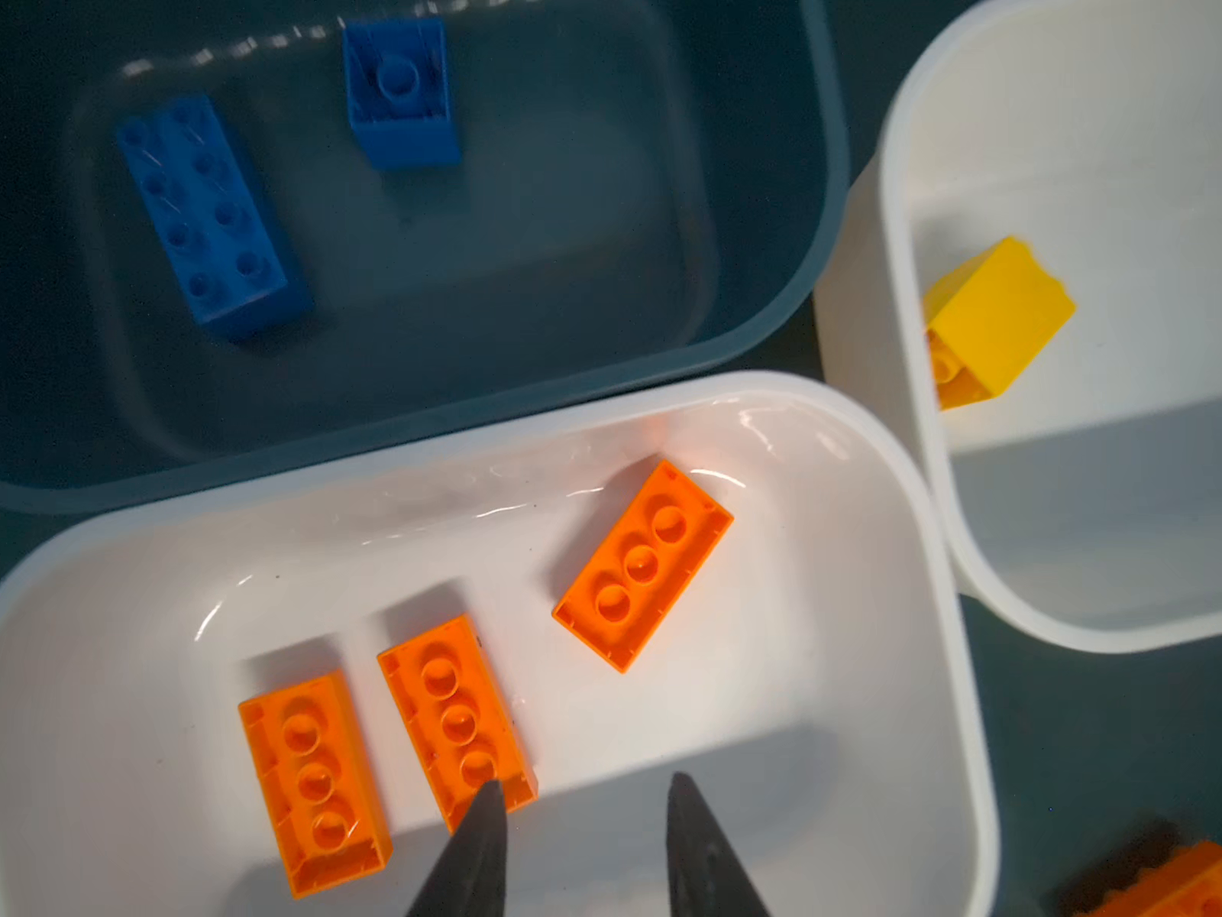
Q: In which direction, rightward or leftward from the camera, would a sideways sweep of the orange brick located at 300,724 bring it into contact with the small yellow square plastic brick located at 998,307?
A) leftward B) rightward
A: B)
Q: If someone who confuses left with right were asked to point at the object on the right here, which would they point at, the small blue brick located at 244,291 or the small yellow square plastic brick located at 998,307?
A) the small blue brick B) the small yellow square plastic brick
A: A)
